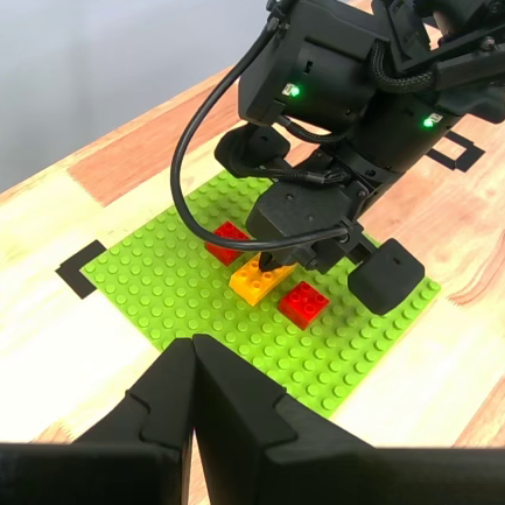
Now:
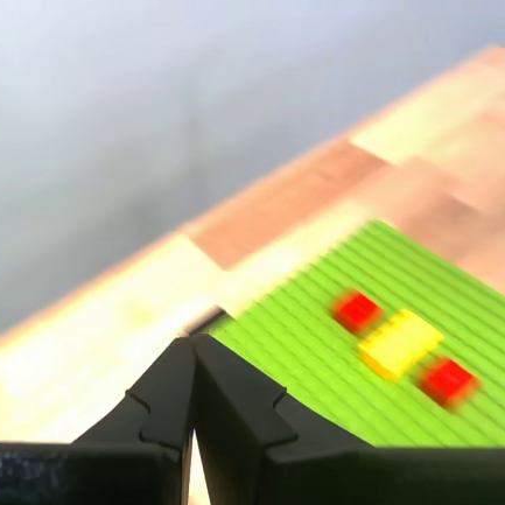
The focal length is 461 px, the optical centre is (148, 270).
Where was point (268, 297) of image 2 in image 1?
[144, 230]
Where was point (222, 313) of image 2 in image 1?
[99, 246]
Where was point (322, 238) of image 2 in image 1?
[198, 172]
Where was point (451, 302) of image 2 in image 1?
hidden
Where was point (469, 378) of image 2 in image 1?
[323, 301]
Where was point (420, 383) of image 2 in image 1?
[280, 305]
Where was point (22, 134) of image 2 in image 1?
out of view
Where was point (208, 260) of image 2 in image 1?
[84, 194]
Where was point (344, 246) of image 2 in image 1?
[217, 178]
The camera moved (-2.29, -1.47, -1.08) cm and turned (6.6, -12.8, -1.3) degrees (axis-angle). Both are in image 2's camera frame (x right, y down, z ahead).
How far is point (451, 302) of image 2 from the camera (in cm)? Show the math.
Same point in image 1: hidden, so can't triangulate
Depth by eye ≈ 45.1 cm
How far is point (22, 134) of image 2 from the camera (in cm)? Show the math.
Same point in image 1: out of view, so can't triangulate
Depth by eye ≈ 95.4 cm
